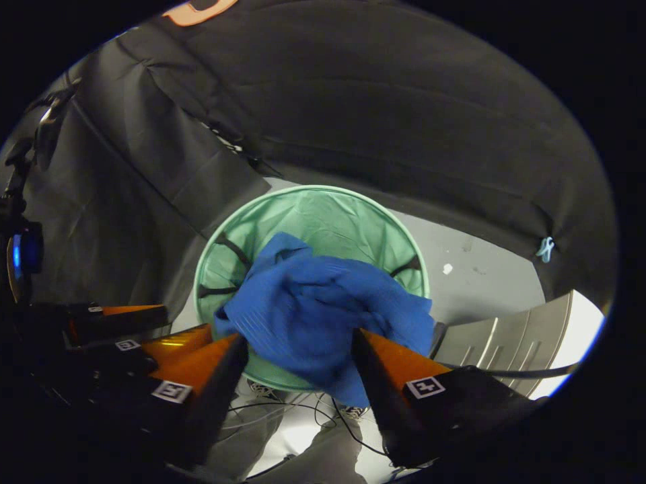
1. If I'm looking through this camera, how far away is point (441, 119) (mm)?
~433 millimetres
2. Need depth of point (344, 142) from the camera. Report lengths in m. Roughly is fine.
~0.66 metres
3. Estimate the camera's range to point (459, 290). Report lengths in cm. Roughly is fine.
~72 centimetres
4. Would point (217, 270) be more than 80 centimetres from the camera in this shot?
no
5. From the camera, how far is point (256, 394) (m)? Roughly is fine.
~0.55 metres
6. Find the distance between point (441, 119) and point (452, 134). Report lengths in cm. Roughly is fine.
~6 centimetres
